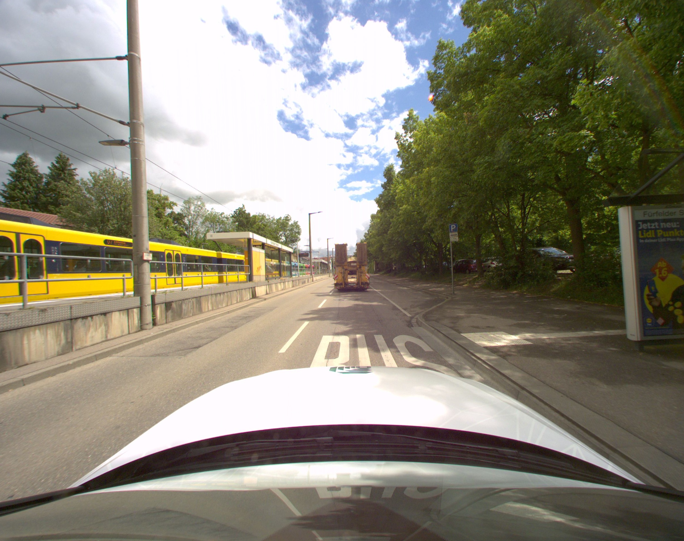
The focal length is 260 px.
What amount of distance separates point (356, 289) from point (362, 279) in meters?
2.30

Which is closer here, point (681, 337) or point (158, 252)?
point (681, 337)

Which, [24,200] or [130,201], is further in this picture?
[24,200]

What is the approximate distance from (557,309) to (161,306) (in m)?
11.2

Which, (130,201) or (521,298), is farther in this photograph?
(521,298)

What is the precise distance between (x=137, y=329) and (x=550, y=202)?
65.0 feet

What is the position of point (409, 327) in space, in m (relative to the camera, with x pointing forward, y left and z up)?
(7.01, -1.71, -1.59)

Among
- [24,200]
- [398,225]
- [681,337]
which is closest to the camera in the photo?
[681,337]

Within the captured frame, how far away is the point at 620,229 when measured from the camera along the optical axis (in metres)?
3.95

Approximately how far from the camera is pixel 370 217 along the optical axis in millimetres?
40471

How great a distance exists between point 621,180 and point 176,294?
1330 centimetres

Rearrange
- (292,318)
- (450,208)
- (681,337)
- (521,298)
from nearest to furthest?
(681,337) < (292,318) < (521,298) < (450,208)

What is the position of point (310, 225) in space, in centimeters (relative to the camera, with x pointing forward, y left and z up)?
(3565, 505, 594)

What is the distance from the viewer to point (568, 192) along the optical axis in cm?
889

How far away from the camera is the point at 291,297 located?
15.2 m

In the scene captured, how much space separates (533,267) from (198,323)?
53.1 feet

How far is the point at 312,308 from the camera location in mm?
10743

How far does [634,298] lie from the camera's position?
384 cm

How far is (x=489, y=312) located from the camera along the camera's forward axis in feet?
25.5

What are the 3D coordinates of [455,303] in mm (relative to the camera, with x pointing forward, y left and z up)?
(10224, -4347, -1370)

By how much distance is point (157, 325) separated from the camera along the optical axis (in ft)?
22.6

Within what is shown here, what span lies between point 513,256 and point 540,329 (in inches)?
425

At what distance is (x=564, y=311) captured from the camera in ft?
23.4
